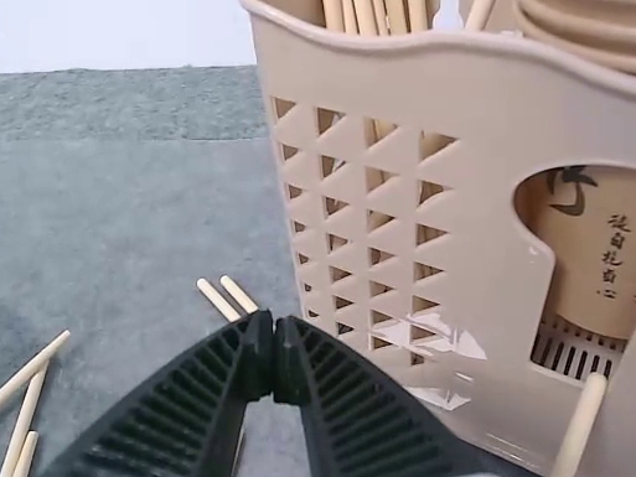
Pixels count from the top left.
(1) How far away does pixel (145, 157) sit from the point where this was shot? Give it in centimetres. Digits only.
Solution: 39
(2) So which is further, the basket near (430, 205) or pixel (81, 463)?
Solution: basket near (430, 205)
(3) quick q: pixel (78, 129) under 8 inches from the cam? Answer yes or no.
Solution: no
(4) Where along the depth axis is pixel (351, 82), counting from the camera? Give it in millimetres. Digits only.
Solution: 133
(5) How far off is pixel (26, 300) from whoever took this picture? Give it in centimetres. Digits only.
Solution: 30
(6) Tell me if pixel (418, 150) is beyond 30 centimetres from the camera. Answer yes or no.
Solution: no
